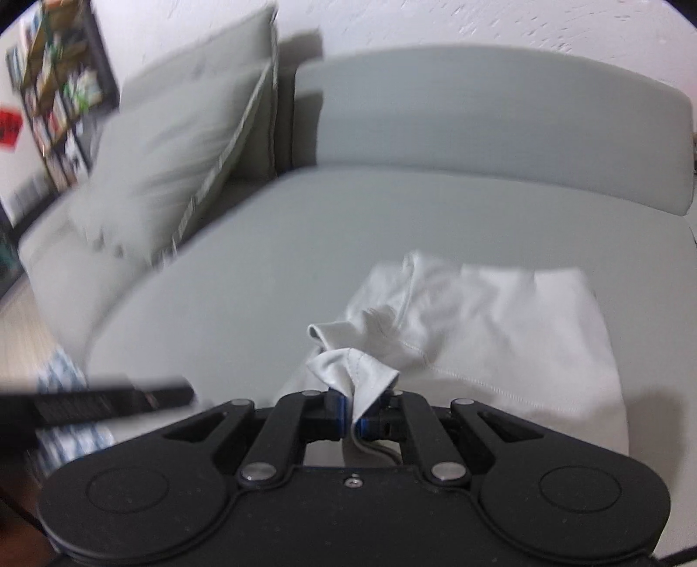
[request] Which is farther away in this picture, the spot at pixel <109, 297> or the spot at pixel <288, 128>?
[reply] spot at pixel <288, 128>
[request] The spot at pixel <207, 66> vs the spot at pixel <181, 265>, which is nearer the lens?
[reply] spot at pixel <181, 265>
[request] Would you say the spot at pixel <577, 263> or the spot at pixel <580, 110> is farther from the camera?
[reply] spot at pixel <580, 110>
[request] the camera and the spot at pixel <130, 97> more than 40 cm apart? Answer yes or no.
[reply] Yes
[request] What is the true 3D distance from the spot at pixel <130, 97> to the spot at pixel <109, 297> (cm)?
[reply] 91.5
